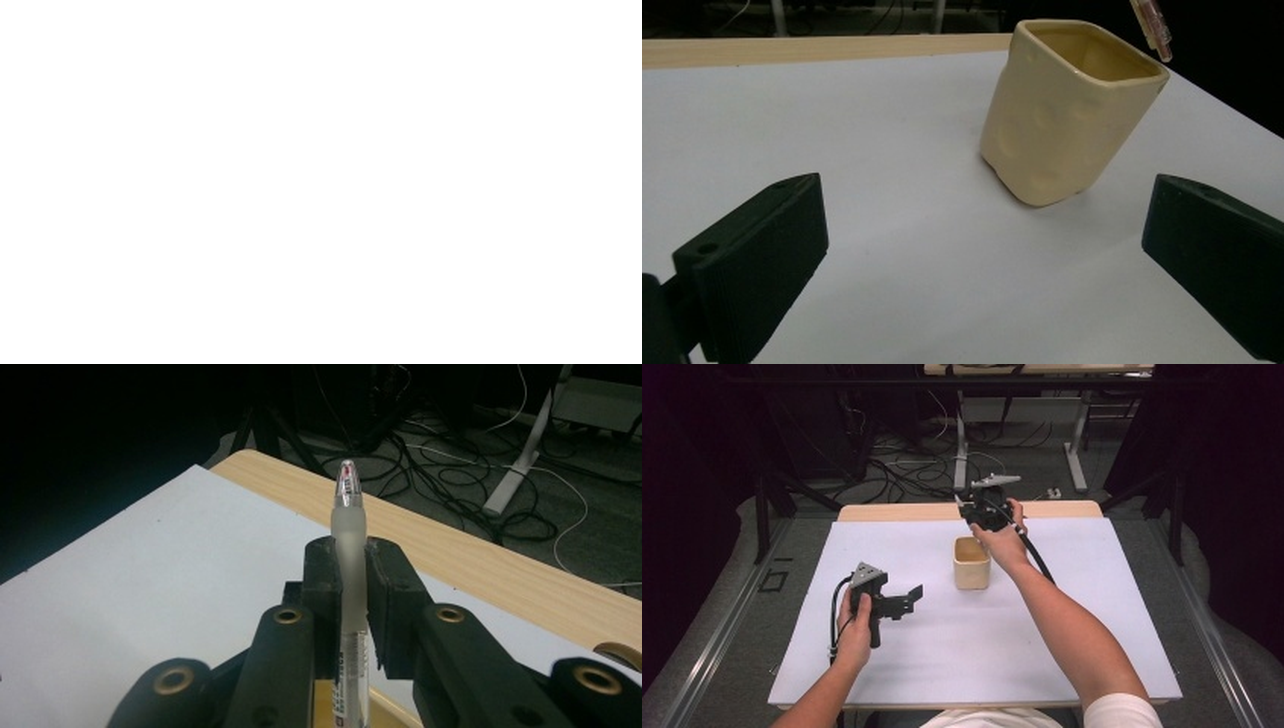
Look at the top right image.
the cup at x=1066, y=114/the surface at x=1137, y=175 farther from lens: The surface at x=1137, y=175.
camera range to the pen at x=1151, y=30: 175 millimetres.
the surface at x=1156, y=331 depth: 202 millimetres.
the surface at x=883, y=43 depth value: 405 millimetres.
